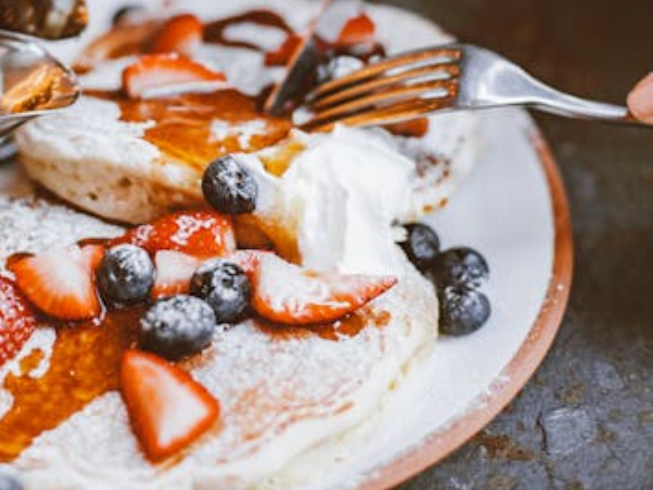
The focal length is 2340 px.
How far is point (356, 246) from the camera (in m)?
0.571
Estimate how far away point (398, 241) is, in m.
0.587
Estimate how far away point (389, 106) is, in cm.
60.4
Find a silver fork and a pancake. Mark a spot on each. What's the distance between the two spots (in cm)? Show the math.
Silver fork: pixel (439, 89), depth ≈ 59.9 cm
Pancake: pixel (235, 367), depth ≈ 54.7 cm
Gap across the image ≈ 8.3 cm
Depth gap = 59.9 − 54.7 = 5.2 cm
Total distance = √(gap across the image² + depth gap²) = √(8.3² + 5.2²) = 9.8 cm
